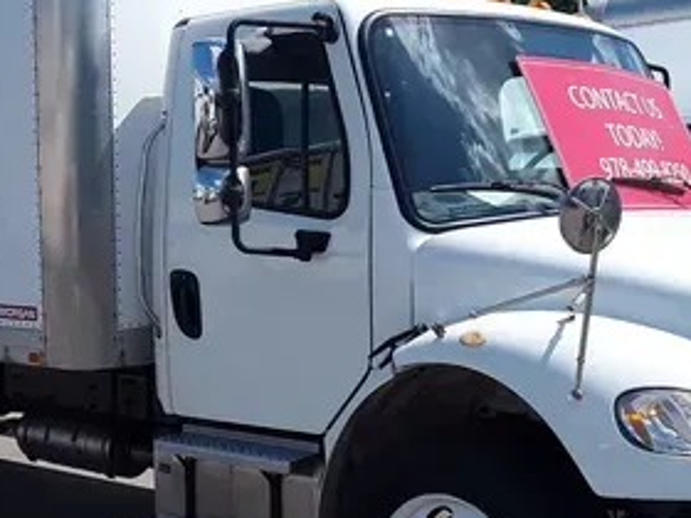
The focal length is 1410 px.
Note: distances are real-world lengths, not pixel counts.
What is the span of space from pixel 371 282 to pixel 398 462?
0.69 metres

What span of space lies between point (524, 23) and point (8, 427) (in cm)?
370

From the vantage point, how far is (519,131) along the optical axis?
535 cm

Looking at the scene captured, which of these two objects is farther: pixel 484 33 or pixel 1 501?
pixel 1 501

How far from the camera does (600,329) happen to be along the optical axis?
4.55 m

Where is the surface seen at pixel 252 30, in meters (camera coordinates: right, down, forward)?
(-0.36, -0.88, 5.47)

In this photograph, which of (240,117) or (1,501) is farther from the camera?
(1,501)

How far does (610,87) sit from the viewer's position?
5698 mm

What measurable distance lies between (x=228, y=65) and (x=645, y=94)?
1.80 metres

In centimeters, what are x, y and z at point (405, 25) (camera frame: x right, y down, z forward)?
(23, -88, 538)

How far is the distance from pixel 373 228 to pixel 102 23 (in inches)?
62.7

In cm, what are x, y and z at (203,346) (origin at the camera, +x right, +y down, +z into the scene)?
(-58, 36, 575)

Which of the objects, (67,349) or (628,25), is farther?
(628,25)

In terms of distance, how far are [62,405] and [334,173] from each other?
232 centimetres

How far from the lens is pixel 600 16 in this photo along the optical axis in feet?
38.8

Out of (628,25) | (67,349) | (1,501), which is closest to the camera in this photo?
(67,349)

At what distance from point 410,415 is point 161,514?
1.41 metres

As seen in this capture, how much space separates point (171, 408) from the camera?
5943 millimetres

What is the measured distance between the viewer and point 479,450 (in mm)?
4635

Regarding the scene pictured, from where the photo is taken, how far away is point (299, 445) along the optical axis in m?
5.46

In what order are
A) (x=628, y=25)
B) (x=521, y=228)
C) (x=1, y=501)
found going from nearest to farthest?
1. (x=521, y=228)
2. (x=1, y=501)
3. (x=628, y=25)

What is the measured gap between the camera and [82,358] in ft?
19.4

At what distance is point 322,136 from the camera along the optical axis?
5.31 meters
